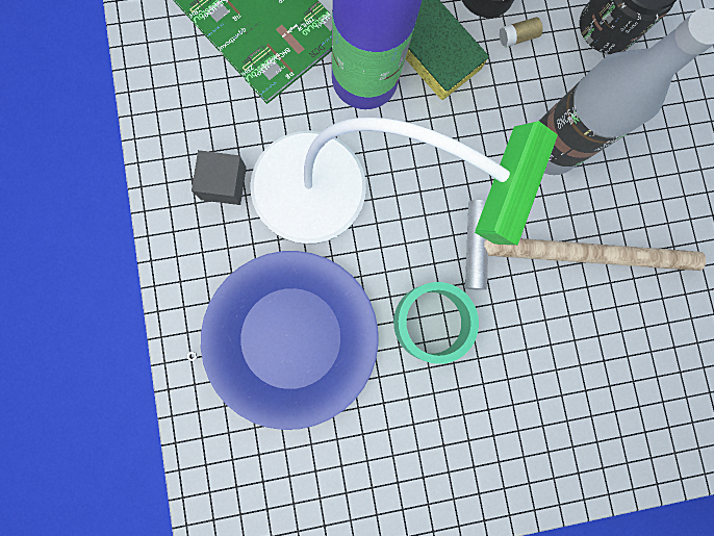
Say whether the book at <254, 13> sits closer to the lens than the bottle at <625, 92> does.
no

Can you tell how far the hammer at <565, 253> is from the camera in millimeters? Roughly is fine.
approx. 685 millimetres

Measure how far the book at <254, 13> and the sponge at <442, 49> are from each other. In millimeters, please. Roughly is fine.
approx. 248 millimetres

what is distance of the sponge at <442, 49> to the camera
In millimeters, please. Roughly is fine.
approx. 693 millimetres

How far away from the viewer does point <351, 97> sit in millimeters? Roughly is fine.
approx. 688 millimetres

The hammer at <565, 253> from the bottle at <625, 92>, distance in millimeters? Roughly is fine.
approx. 229 millimetres

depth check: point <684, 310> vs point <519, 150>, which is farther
point <684, 310>

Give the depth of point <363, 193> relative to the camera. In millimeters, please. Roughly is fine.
approx. 689 millimetres

